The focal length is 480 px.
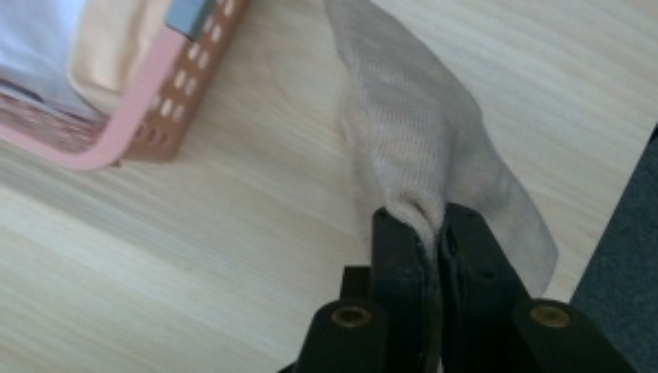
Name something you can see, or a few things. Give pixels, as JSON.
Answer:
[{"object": "basket", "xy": [188, 47]}]

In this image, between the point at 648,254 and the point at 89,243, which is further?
the point at 648,254

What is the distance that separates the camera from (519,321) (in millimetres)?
68

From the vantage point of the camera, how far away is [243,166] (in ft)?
0.899

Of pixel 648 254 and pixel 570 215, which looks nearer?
pixel 570 215

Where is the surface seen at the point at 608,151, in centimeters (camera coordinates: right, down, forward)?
(16.0, -2.1, 25.9)

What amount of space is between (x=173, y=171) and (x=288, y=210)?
0.067m

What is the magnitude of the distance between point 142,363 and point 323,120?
16.9 cm

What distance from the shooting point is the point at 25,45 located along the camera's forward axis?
0.260 m

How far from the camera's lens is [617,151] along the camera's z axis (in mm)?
259

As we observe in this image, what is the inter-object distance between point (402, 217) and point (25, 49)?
0.242m

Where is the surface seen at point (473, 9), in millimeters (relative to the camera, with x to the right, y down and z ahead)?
(82, -100, 269)

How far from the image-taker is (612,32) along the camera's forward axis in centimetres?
26.2

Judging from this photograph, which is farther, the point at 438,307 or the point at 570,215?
the point at 570,215

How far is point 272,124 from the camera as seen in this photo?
27.4cm

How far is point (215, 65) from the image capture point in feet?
0.891

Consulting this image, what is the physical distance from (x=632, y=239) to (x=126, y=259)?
0.955 m

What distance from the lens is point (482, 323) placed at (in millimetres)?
75
